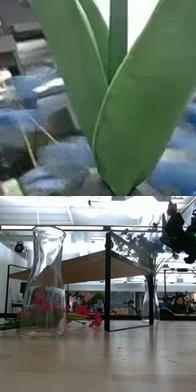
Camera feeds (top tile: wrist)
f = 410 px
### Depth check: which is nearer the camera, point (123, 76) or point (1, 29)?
point (123, 76)

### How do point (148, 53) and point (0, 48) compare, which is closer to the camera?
point (148, 53)

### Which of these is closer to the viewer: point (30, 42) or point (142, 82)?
point (142, 82)

